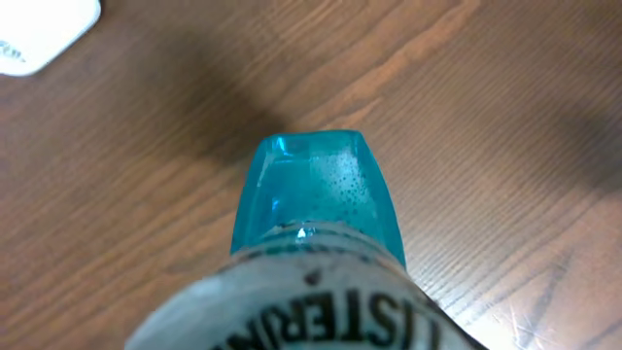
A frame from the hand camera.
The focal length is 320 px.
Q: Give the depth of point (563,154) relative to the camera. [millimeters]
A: 236
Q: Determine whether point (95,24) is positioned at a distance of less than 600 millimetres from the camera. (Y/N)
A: Y.
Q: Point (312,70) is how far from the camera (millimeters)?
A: 240
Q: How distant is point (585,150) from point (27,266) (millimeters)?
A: 430
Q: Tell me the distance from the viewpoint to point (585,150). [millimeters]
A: 236
